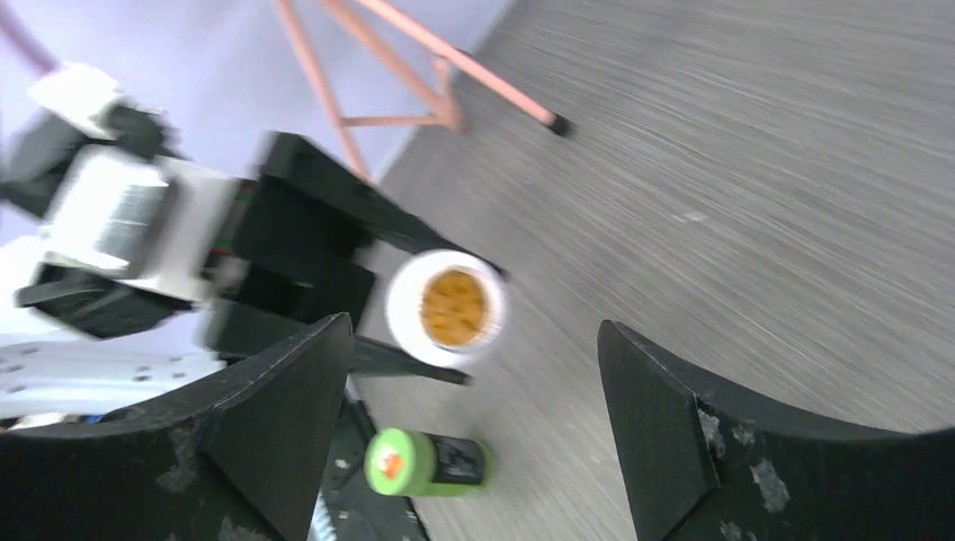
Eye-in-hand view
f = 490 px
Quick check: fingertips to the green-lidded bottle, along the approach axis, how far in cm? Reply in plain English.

4.1 cm forward.

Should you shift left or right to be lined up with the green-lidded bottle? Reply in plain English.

Left, that's it.

